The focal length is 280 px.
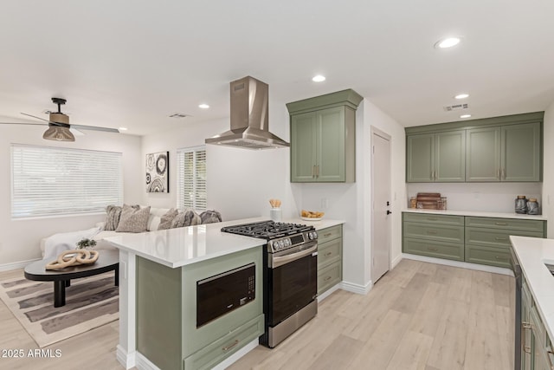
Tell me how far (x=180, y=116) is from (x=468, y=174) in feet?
16.2

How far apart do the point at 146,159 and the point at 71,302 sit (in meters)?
3.61

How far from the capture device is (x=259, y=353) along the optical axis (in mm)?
2336

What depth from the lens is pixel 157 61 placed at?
8.20 feet

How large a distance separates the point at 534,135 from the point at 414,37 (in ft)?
12.1

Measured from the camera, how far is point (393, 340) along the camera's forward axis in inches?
99.7

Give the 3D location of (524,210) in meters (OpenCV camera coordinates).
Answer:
(3.91, 0.40, 4.46)

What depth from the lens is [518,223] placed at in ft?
13.6

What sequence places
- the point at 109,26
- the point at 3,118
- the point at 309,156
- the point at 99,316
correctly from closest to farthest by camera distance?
1. the point at 109,26
2. the point at 99,316
3. the point at 309,156
4. the point at 3,118

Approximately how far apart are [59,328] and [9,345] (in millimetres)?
343

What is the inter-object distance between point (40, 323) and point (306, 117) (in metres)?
3.65

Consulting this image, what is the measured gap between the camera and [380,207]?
4.05 m

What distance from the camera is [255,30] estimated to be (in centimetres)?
198

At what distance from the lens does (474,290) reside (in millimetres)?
3674

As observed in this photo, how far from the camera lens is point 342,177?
3.39 m

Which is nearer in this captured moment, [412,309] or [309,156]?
[412,309]

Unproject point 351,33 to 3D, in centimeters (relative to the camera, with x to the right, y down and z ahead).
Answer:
(53, -108, 201)

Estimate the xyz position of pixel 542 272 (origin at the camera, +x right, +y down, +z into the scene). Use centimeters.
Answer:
(139, 46, 148)

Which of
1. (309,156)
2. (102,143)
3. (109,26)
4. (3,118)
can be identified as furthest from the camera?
(102,143)

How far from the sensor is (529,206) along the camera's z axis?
4.36m

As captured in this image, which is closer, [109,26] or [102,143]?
[109,26]

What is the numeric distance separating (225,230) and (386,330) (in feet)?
5.95

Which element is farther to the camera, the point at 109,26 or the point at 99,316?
the point at 99,316
